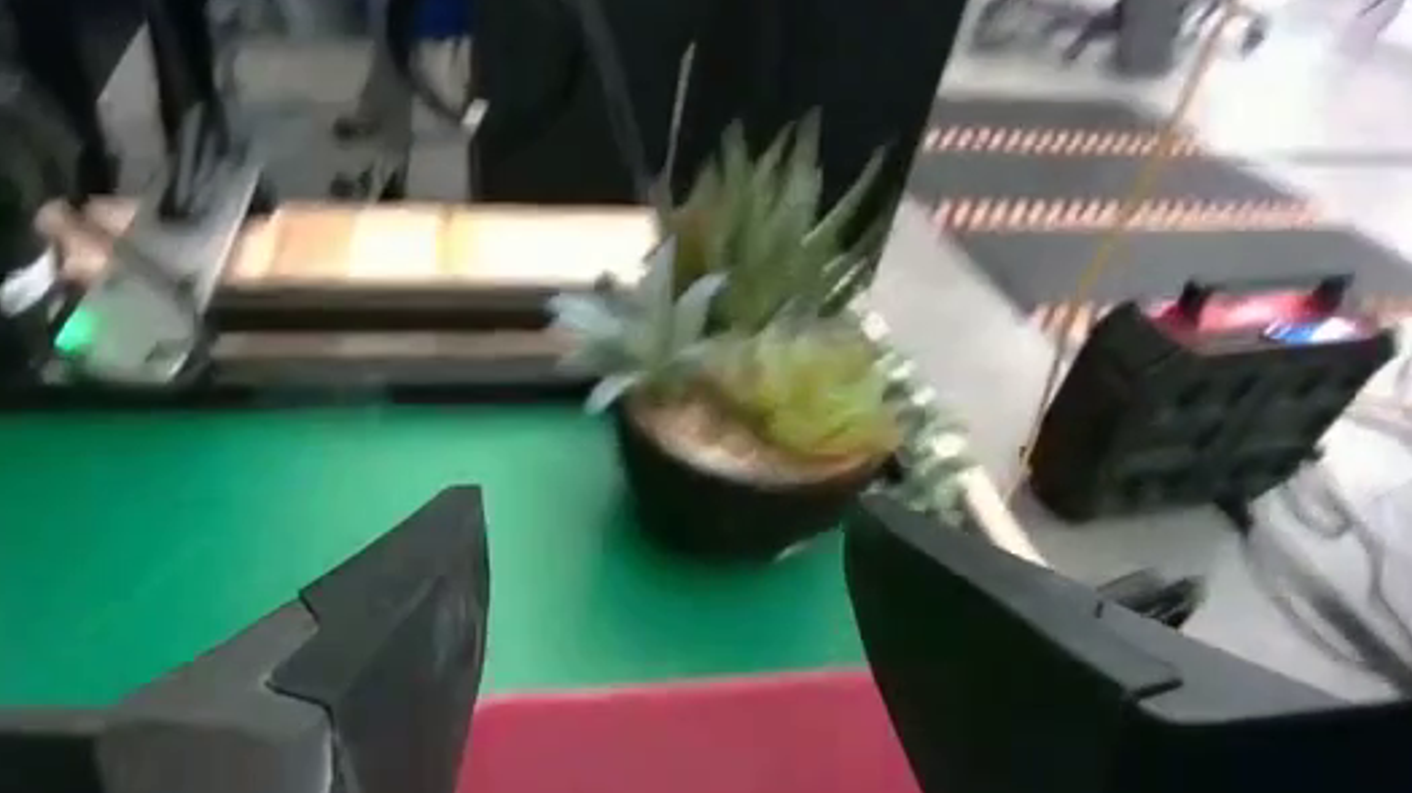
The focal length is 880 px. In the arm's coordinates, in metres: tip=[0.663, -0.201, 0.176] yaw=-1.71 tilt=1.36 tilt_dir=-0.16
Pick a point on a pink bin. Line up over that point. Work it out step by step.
Pink bin: at (660, 762)
Going straight down, the gripper lands: below the image
Offset right in the image ≈ 0.015 m
Offset up in the image ≈ 0.037 m
Image right, in the arm's axes = (cos(yaw), sin(yaw)) = (cos(-1.71), sin(-1.71)) = (-0.139, -0.990)
Image up, in the arm's axes = (-sin(yaw), cos(yaw)) = (0.990, -0.139)
Move = offset right * image right + offset up * image up = 0.015 * (-0.139, -0.990) + 0.037 * (0.990, -0.139) = (0.035, -0.020) m
Target = tip + move = (0.663, -0.201) + (0.035, -0.020) = (0.698, -0.221) m
Length of the move = sqrt(0.035^2 + (-0.020)^2) = 0.040 m
Lined up before the move (within 0.02 m)? 0.040 >= 0.02, so no
